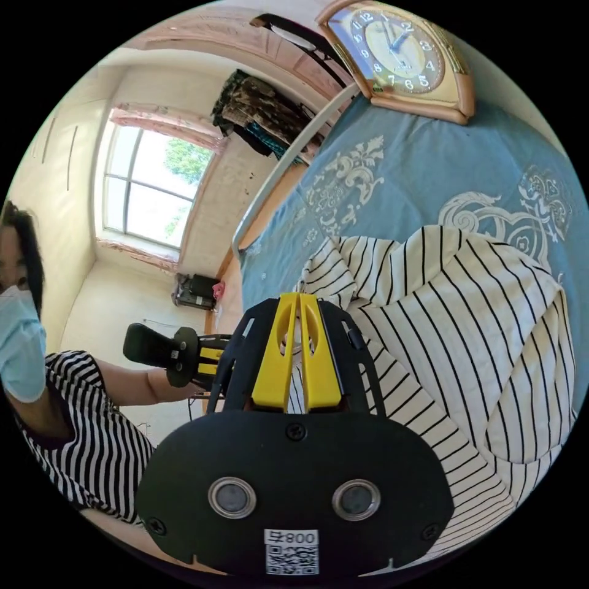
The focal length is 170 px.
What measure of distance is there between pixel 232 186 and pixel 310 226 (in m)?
2.983

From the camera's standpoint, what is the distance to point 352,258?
0.336 m

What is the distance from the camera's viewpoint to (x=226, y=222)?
124.99 inches

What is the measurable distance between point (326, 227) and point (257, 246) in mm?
442

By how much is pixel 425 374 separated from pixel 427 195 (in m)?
0.308

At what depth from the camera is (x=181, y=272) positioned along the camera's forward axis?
3937 millimetres

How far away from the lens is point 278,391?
0.062 meters

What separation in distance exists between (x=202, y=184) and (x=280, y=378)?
353.0cm

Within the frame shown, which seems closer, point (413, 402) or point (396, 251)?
point (413, 402)

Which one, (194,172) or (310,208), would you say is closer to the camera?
(310,208)

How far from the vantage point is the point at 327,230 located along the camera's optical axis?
0.443 m

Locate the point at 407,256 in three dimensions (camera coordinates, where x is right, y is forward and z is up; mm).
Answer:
(168, 223, 66)

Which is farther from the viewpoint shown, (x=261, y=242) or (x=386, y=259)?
(x=261, y=242)

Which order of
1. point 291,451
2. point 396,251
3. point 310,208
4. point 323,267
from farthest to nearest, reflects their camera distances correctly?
point 310,208
point 323,267
point 396,251
point 291,451

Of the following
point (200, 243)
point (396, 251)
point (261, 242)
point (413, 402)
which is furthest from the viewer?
point (200, 243)

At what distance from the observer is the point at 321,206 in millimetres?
480

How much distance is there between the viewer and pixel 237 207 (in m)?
2.949

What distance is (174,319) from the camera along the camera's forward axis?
3.654 m

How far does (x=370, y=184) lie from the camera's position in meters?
0.343

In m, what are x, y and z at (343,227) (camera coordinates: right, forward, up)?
(0.118, 0.396, 0.179)

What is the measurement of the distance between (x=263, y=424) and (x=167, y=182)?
395.9cm

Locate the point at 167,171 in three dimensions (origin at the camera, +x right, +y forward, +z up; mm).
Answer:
(-2340, 2038, 2327)

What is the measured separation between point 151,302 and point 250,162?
3810mm
